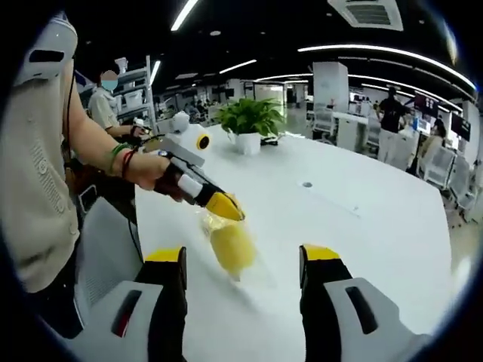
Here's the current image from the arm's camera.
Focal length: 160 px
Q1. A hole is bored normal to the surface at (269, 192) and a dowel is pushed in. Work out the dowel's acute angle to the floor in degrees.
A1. 90 deg

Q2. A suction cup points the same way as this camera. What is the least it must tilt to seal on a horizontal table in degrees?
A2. 61 deg

